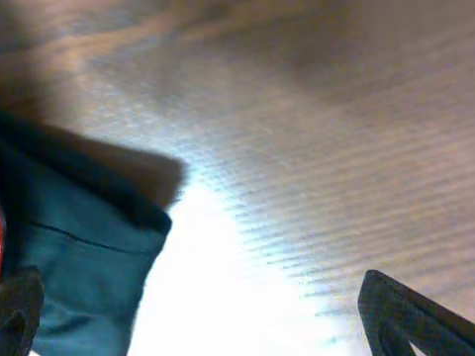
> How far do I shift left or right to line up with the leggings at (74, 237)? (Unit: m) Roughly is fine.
left: 0.06
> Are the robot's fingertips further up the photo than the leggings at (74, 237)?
no
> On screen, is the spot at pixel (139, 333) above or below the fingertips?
below
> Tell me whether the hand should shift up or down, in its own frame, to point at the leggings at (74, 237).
down
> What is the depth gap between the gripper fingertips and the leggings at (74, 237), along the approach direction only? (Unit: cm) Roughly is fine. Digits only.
6
